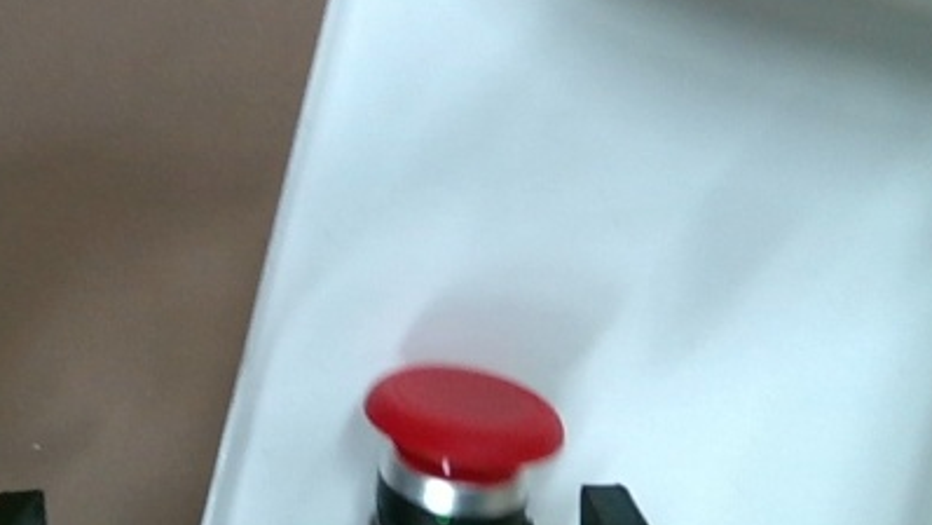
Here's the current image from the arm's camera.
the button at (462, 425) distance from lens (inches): 6.6
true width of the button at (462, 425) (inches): 1.5
